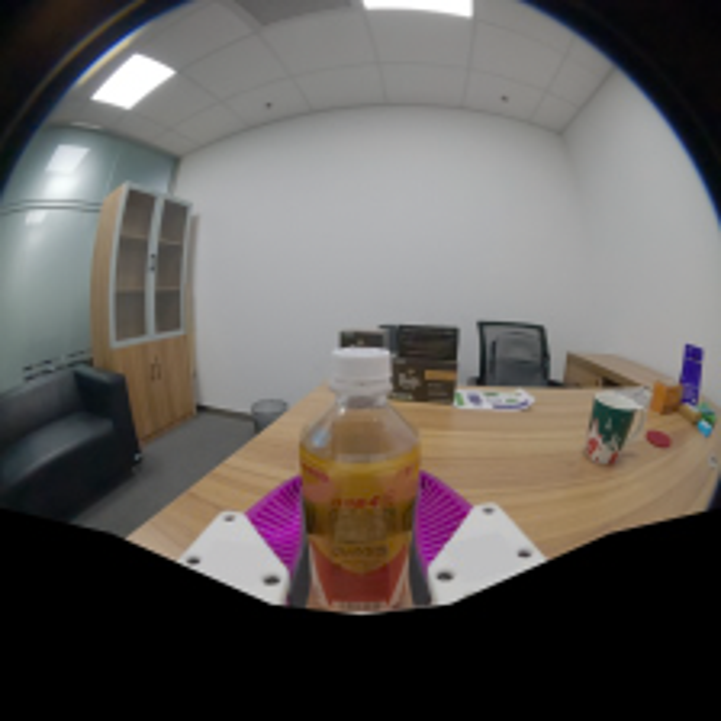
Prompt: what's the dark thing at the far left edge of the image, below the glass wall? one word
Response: Sofa

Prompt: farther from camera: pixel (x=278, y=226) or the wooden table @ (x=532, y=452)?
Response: pixel (x=278, y=226)

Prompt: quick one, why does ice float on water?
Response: Ice is less dense than liquid water, so it floats.

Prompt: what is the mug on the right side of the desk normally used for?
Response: It's normally used for drinking things like coffee or tea.

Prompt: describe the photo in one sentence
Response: A fisheye view of an office with a white-capped bottle of amber liquid held up close, a wooden desk with boxes and a mug behind it, and a cabinet and black sofa on the left.

